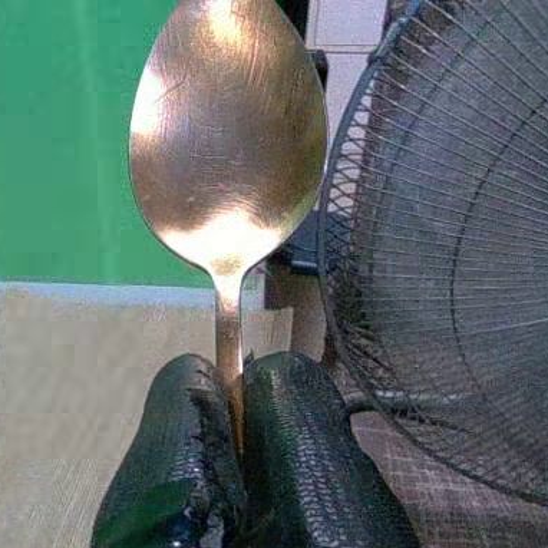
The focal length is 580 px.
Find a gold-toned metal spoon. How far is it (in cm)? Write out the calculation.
Position in the image: (228, 115)
Edges: (144, 215), (303, 215)
Span in pixels = 303 - 144 = 159 px
Real span ~ 3.2 cm
Depth = focal length * real span / span in pixels = 580 * 3.2 / 159 = 11.7 cm
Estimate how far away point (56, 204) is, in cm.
29.3
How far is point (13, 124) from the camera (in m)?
0.27
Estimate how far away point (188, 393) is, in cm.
8.1
